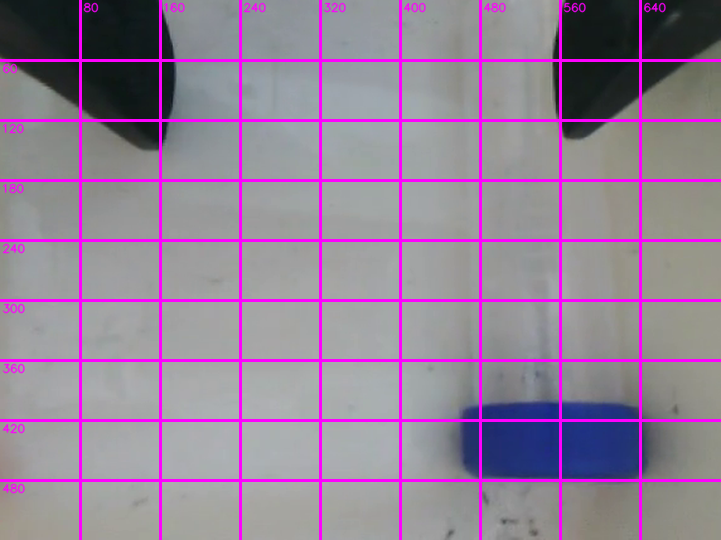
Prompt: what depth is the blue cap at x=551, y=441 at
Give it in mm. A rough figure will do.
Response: 113 millimetres.

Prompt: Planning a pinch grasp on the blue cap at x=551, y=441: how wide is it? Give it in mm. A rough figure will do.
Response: 13 millimetres.

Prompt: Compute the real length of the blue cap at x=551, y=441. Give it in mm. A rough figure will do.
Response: 34 millimetres.

